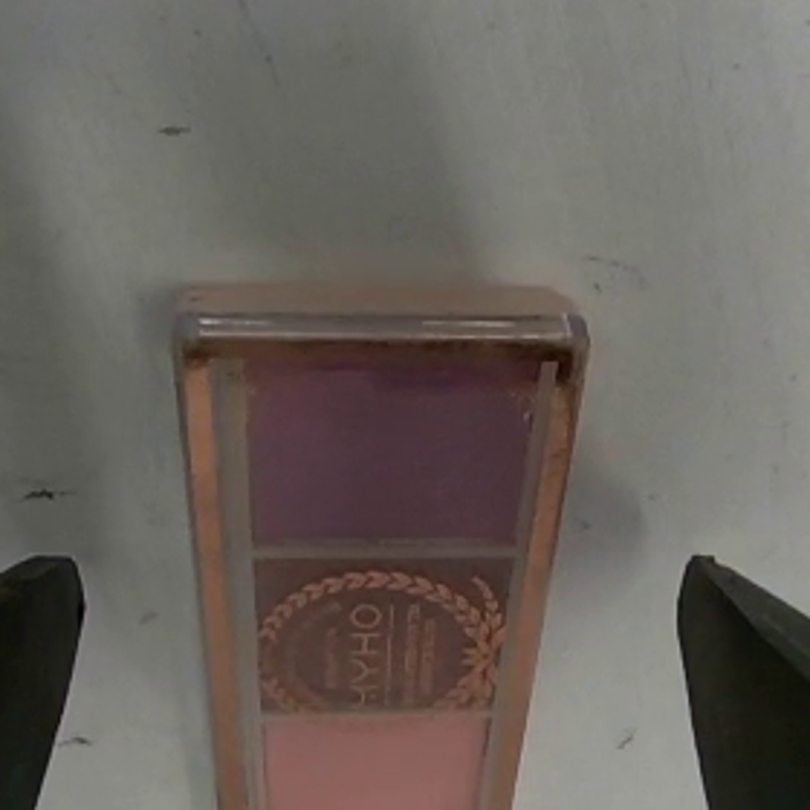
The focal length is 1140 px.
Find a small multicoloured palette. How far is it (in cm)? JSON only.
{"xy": [380, 435], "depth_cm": 13.6}
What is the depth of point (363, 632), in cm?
15.9
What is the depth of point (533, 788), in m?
0.19
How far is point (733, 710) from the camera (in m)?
0.12
